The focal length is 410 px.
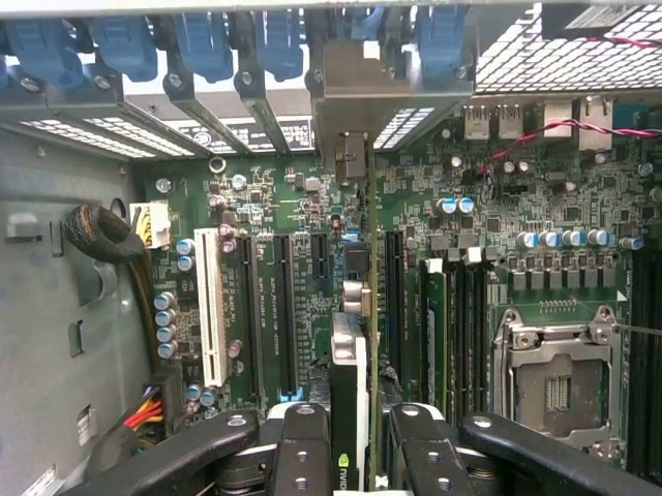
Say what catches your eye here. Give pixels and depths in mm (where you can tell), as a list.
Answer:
- gpu [350,399]
- processor socket [559,377]: 236 mm

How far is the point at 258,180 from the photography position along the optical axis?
22.5 centimetres

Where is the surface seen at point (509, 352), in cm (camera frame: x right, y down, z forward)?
(10.2, 5.7, 23.1)

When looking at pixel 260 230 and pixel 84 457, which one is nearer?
pixel 84 457

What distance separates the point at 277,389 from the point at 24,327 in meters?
0.132

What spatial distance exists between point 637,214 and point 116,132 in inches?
10.57

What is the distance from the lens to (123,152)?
0.192m

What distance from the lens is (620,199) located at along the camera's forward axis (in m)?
0.229

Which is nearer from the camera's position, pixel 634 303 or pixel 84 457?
pixel 84 457

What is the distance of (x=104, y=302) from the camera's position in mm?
193

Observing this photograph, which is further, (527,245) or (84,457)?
(527,245)

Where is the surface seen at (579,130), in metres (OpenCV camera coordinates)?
(0.121, -0.059, 0.196)

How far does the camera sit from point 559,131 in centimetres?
19.6

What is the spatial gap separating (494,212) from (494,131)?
0.044 metres

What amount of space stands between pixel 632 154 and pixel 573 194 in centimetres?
4.0

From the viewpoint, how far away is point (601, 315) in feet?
0.771

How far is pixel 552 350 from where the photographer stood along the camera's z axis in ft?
0.756

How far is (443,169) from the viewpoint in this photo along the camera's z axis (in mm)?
226
